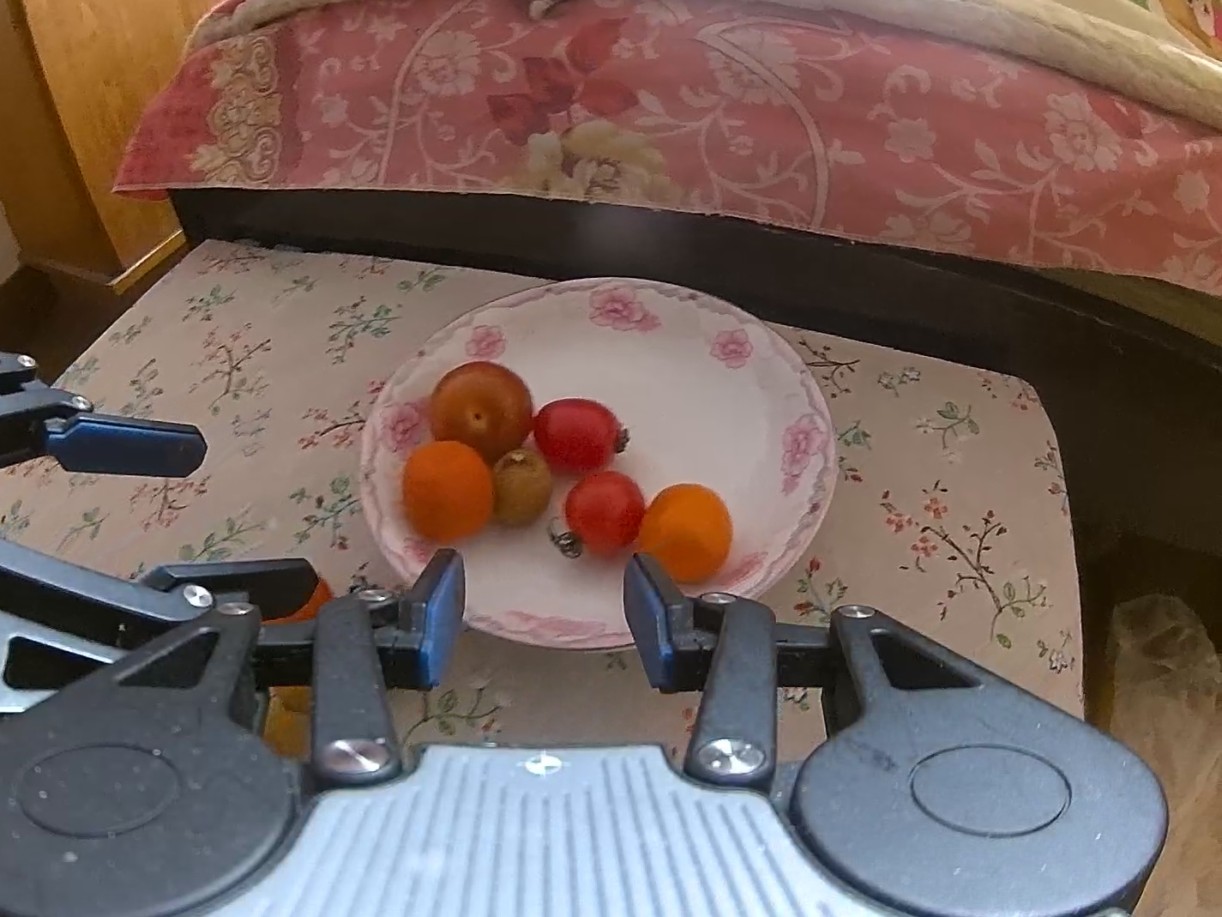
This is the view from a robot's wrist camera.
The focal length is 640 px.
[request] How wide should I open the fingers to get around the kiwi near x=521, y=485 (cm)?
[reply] 2
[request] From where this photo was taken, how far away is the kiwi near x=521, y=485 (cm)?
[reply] 23
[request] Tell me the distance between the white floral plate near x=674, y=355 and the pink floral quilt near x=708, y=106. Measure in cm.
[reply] 12
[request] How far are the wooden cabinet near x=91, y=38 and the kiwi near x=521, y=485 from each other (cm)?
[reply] 81
